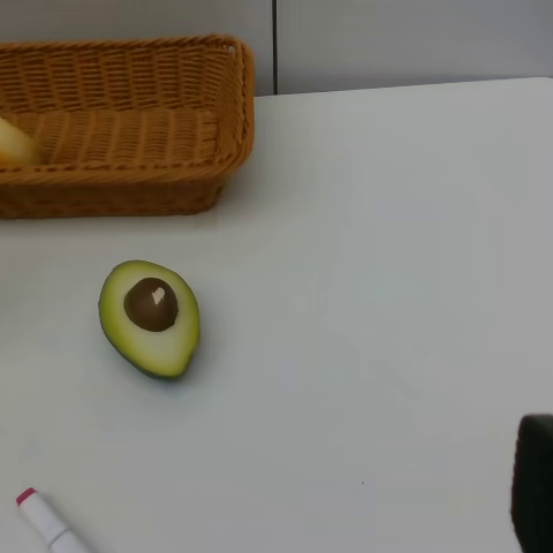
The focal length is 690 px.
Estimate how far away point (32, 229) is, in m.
0.570
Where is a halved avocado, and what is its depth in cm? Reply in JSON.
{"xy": [150, 313], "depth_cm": 44.1}
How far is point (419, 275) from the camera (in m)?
0.505
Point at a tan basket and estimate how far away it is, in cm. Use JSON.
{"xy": [142, 123], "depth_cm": 66.1}
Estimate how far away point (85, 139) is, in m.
0.649
